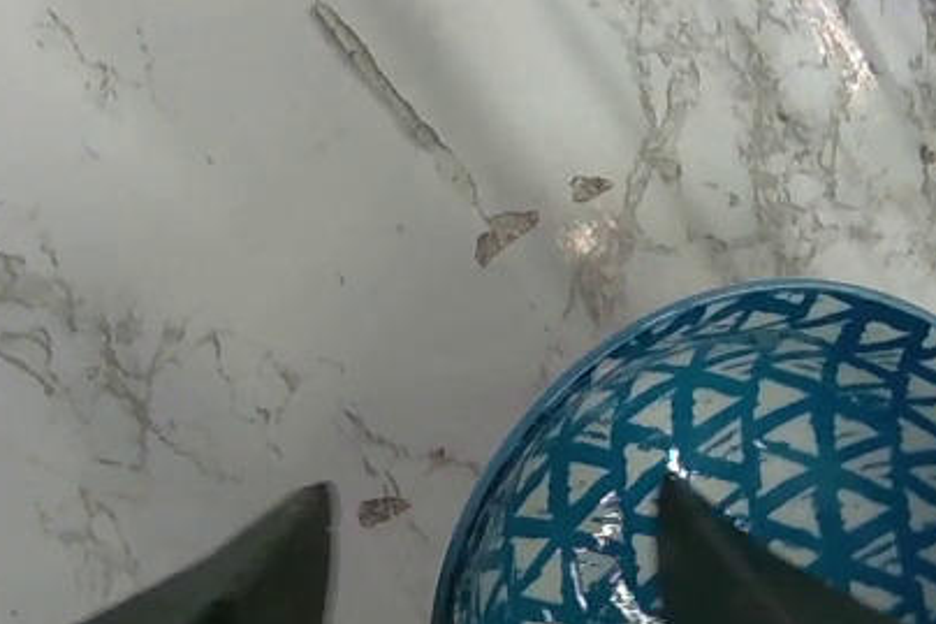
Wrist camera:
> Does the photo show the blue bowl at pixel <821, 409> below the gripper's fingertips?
No
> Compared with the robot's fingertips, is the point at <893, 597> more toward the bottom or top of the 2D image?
Bottom
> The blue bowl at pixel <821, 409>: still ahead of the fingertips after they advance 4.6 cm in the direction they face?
No
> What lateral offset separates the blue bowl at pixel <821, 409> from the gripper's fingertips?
Right: 6.4 cm
